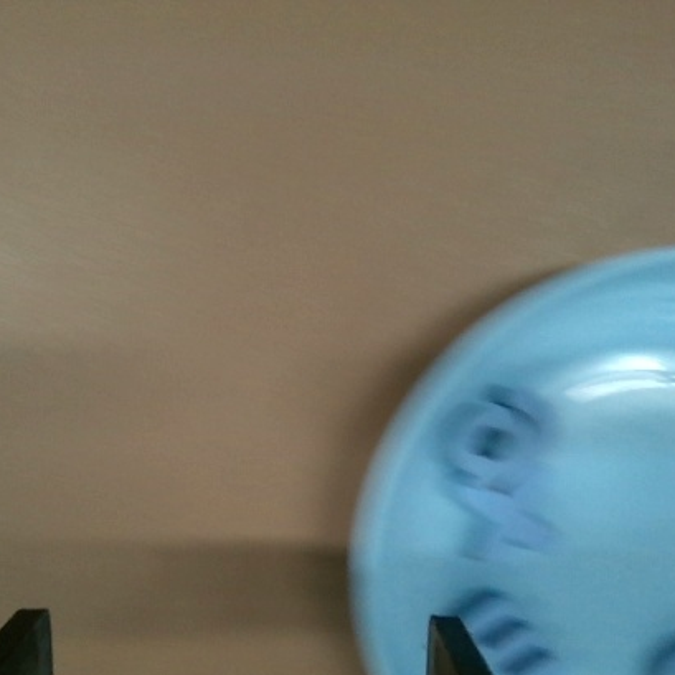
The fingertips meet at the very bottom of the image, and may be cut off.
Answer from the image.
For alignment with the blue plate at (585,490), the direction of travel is right.
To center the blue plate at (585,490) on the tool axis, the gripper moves 4.5 inches right and 1.1 inches up.
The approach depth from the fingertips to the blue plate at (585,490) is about 2.1 inches.
